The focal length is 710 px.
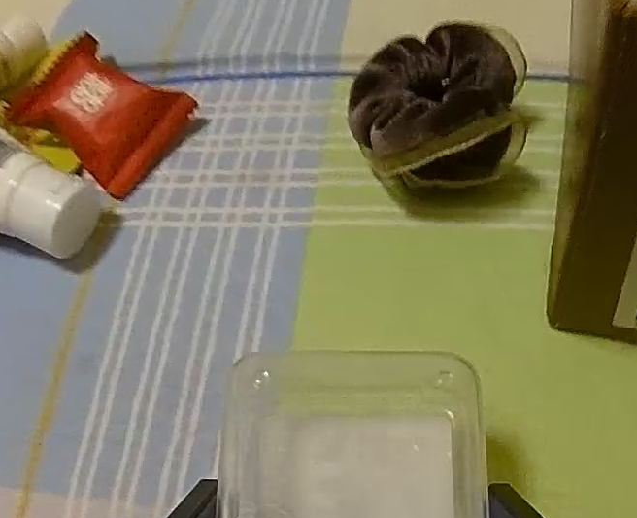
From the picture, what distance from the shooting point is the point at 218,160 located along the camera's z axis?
0.27 meters

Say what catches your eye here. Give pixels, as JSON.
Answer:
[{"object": "clear plastic case", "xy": [352, 508]}]

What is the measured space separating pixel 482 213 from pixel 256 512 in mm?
141

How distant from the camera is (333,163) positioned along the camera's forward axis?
0.851ft

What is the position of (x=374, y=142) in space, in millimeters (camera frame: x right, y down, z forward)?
(17, -37, 229)

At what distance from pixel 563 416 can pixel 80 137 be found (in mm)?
198

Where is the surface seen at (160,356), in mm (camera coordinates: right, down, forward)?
(-50, 30, 224)

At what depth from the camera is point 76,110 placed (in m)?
0.27

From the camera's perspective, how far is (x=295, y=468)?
0.14m

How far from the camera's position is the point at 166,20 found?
0.32 m

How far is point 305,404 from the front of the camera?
0.14 meters

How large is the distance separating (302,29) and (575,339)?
0.576ft

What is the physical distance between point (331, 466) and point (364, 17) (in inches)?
8.73

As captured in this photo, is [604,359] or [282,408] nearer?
[282,408]

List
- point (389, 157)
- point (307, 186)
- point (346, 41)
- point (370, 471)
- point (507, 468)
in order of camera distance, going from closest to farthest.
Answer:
point (370, 471) → point (507, 468) → point (389, 157) → point (307, 186) → point (346, 41)

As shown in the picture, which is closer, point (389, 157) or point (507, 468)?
point (507, 468)

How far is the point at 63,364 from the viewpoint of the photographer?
0.747 ft

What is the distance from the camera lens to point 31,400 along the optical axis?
222 millimetres
